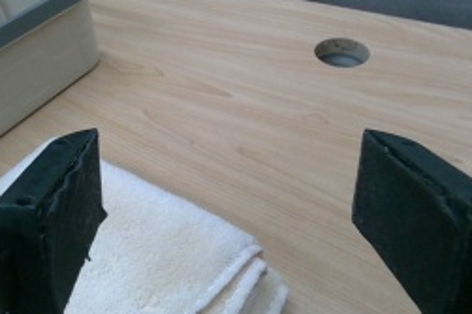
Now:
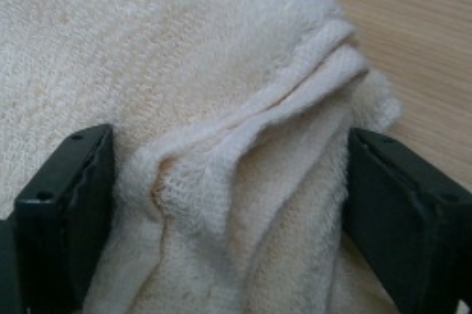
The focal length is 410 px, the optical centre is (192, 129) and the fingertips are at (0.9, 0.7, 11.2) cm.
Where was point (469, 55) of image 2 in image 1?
[324, 262]
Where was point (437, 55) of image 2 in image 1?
[308, 261]
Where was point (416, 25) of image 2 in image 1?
[299, 242]
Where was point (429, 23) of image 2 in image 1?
[306, 242]
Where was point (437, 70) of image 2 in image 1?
[307, 269]
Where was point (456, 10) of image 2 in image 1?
[320, 236]
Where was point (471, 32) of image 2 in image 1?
[326, 249]
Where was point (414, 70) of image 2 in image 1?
[296, 268]
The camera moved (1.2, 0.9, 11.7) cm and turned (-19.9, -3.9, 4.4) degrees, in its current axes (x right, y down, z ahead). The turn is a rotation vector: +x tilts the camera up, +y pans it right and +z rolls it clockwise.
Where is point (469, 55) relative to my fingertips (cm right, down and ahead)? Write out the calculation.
Same point in image 1: (324, 262)
Lens distortion: small
Corrected for the turn = (324, 262) rotated by (19.9, 3.9, -4.4) degrees = (353, 105)
Shift in x = 353 - 469 = -116 px
Pixels from centre = 353 - 192 = 161 px
Depth = (focal length · move right - pixels from centre · move ahead) / shift = (410 · 1.2 - 161 · 11.7) / (-116) = (492 - 1883.7) / (-116) = -1391.7 / (-116) = 12.0 cm
Right of the camera = (x - centre x) · depth / focal length = (469 - 192) · 12.0 / 410 = 8.1 cm
Down from the camera = (y - centre y) · depth / focal length = (55 - 129) · 12.0 / 410 = -2.2 cm
From the fingertips = (right, down, depth) - fingertips = (8.1, -2.2, 12.0) - (0.9, 0.7, 11.2) = (7.2, -2.9, 0.8) cm
Would the fingertips close on that exact spot? no
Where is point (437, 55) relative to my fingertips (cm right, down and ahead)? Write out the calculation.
Same point in image 1: (308, 261)
Lens distortion: small
Corrected for the turn = (308, 261) rotated by (19.9, 3.9, -4.4) degrees = (337, 106)
Shift in x = 337 - 437 = -100 px
Pixels from centre = 337 - 192 = 145 px
Depth = (focal length · move right - pixels from centre · move ahead) / shift = (410 · 1.2 - 145 · 11.7) / (-100) = (492 - 1696.5) / (-100) = -1204.5 / (-100) = 12.0 cm
Right of the camera = (x - centre x) · depth / focal length = (437 - 192) · 12.0 / 410 = 7.2 cm
Down from the camera = (y - centre y) · depth / focal length = (55 - 129) · 12.0 / 410 = -2.2 cm
From the fingertips = (right, down, depth) - fingertips = (7.2, -2.2, 12.0) - (0.9, 0.7, 11.2) = (6.3, -2.9, 0.8) cm
Would the fingertips close on that exact spot? no
